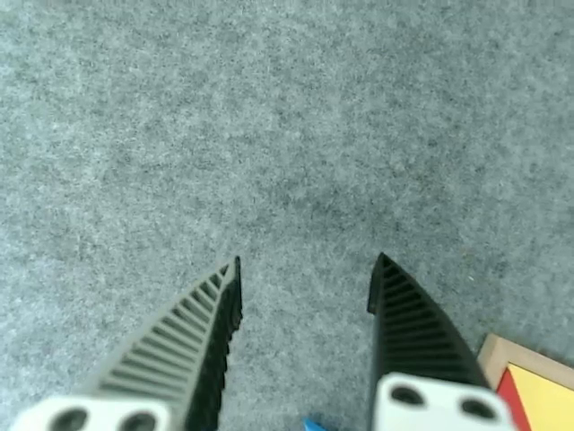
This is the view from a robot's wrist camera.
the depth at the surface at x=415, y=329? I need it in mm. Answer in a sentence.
The estimated depth of the surface at x=415, y=329 from the camera is 93 mm.
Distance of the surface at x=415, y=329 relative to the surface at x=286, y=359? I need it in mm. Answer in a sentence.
In the real scene, the surface at x=286, y=359 and the surface at x=415, y=329 are separated by 110 mm, point to point.
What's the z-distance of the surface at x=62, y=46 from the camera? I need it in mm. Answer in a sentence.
The distance between the lens and the surface at x=62, y=46 is 181 mm.
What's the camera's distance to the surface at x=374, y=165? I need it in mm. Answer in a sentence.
The z-distance from the camera to the surface at x=374, y=165 is 193 mm.
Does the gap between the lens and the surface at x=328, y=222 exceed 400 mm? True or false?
false
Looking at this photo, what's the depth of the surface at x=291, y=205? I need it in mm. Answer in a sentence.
The camera sees the surface at x=291, y=205 at a depth of 189 mm.
